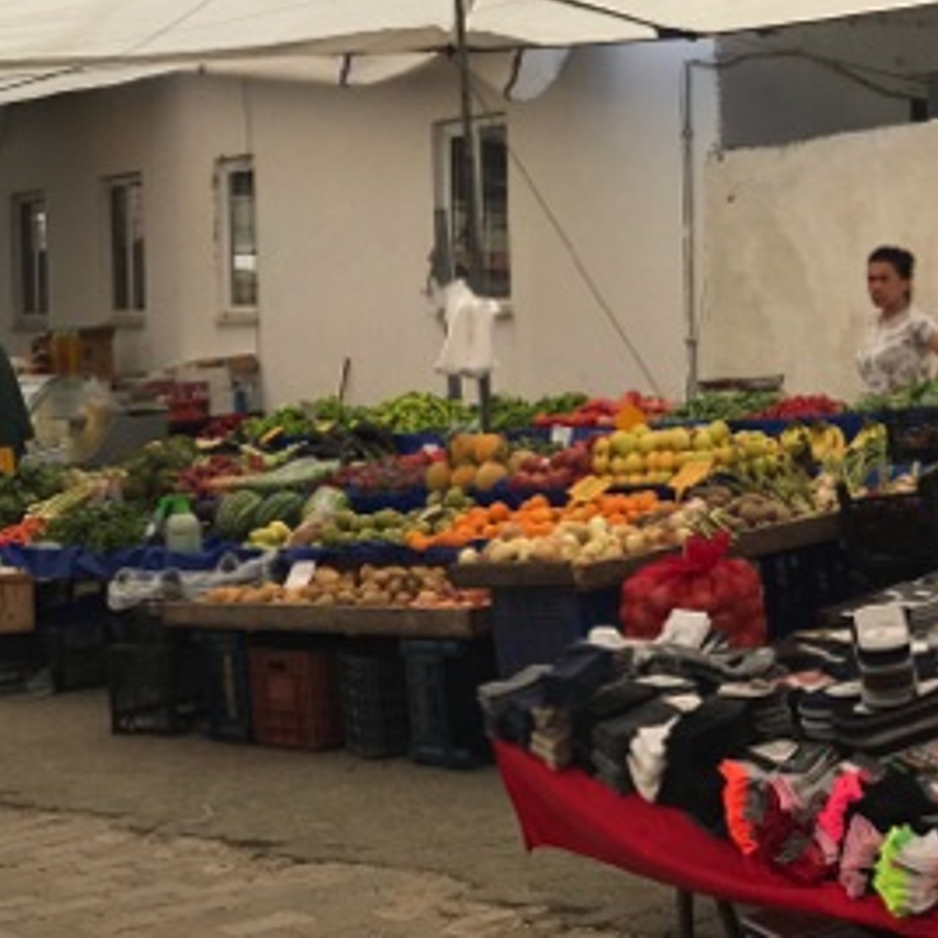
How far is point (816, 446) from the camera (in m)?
9.72
